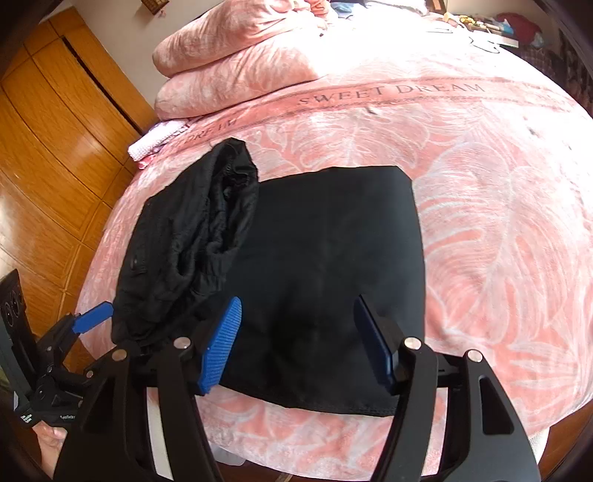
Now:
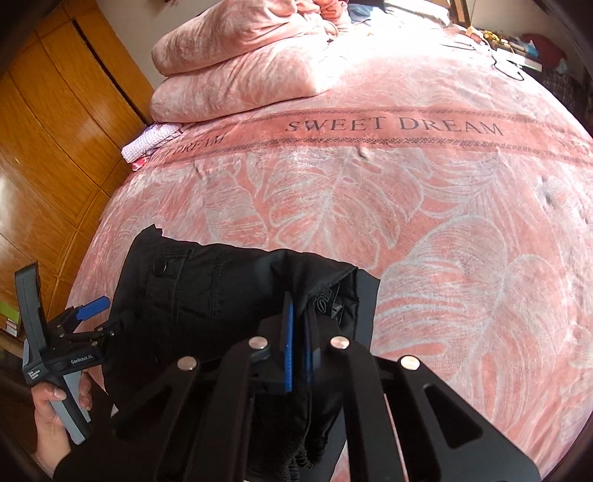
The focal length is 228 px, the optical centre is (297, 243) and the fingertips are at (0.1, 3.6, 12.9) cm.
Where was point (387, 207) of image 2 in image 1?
[402, 142]
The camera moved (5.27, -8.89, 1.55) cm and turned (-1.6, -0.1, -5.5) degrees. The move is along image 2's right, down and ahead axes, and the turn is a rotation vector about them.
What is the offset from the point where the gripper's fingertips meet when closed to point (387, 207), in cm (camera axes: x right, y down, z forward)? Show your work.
In image 1: (402, 142)
Lens distortion: too large to triangulate
Depth ~ 24.4 cm
Right of the camera ~ 10.3 cm
Down from the camera ~ -4.1 cm
Offset = (right, down, depth) - fingertips = (10.3, -4.1, 24.4) - (0.1, 3.6, 12.9) = (10.2, -7.7, 11.5) cm
Between the fingers? no
